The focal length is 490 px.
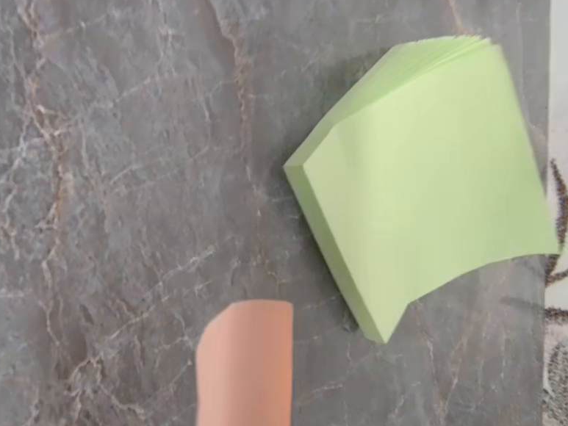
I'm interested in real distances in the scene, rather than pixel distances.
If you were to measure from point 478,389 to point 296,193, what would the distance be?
191 mm

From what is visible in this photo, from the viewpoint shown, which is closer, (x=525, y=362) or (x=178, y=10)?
(x=178, y=10)

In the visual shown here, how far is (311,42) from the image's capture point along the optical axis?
7.71 inches

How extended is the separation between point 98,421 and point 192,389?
3.3 cm

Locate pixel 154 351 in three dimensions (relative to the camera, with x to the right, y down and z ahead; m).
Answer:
(-0.041, 0.040, 0.152)

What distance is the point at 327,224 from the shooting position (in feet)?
0.589

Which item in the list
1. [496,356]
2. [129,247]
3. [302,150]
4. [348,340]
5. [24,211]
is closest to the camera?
[24,211]

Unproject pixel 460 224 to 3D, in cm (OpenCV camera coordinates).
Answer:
(6.4, 0.4, 20.5)

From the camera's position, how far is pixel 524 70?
301 millimetres

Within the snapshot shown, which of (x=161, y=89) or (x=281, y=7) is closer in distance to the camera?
(x=161, y=89)

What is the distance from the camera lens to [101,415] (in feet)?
0.459

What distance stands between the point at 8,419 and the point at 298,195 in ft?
0.369

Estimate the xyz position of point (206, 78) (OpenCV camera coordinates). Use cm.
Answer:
(-2.6, -4.1, 16.1)

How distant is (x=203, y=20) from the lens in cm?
15.9

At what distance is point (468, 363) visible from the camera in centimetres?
29.9

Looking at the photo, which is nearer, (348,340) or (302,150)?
(302,150)

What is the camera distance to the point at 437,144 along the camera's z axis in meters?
0.189

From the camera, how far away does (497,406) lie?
0.318m

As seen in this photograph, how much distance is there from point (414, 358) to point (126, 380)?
0.157 meters

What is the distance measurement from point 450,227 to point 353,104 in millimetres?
60

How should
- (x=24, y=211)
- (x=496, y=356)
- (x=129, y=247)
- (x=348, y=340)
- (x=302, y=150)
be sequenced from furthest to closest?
(x=496, y=356) → (x=348, y=340) → (x=302, y=150) → (x=129, y=247) → (x=24, y=211)

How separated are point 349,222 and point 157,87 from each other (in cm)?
8.0

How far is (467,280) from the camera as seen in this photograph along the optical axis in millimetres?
295
